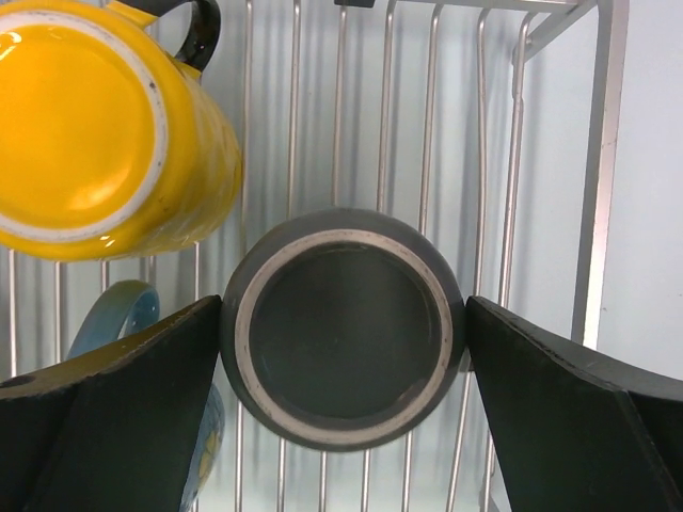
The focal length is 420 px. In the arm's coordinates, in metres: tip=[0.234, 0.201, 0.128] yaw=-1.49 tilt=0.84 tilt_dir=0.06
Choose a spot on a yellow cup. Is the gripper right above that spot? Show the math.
Yellow cup: pixel (122, 160)
Going straight down, the gripper lands at: (342, 305)
Error right in the image ≈ -0.068 m
Error up in the image ≈ 0.050 m
Image right, in the arm's axes = (cos(yaw), sin(yaw)) = (cos(-1.49), sin(-1.49)) = (0.081, -0.997)
Image up, in the arm's axes = (-sin(yaw), cos(yaw)) = (0.997, 0.081)
Move = error right × image right + error up × image up = -0.068 × (0.081, -0.997) + 0.050 × (0.997, 0.081) = (0.044, 0.072) m
New position = tip + move = (0.234, 0.201) + (0.044, 0.072) = (0.278, 0.273) m
Length of the move = √(0.044² + 0.072²) = 0.084 m
Lined up (within 0.02 m)? 0.084 ≥ 0.02, so no
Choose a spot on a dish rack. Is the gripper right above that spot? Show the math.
Dish rack: pixel (345, 98)
Going straight down, the gripper lands at: (342, 305)
Error right in the image ≈ 0.004 m
Error up in the image ≈ 0.109 m
Image right, in the arm's axes = (cos(yaw), sin(yaw)) = (cos(-1.49), sin(-1.49)) = (0.081, -0.997)
Image up, in the arm's axes = (-sin(yaw), cos(yaw)) = (0.997, 0.081)
Move = error right × image right + error up × image up = 0.004 × (0.081, -0.997) + 0.109 × (0.997, 0.081) = (0.109, 0.005) m
New position = tip + move = (0.234, 0.201) + (0.109, 0.005) = (0.343, 0.206) m
Length of the move = √(0.109² + 0.005²) = 0.109 m
Lined up (within 0.02 m)? 0.109 ≥ 0.02, so no
